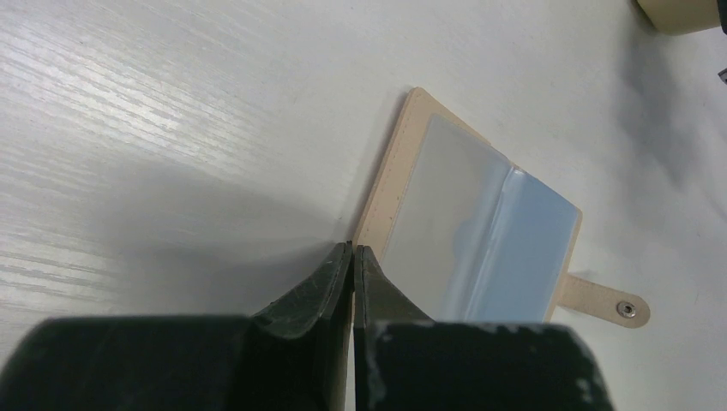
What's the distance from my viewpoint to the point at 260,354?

41 mm.

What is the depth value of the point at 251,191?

136 mm.

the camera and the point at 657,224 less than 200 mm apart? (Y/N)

N.

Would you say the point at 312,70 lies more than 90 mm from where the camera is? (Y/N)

Y.

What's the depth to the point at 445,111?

176 mm.

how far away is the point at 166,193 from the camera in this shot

122 mm.

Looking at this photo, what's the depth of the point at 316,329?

65 mm.

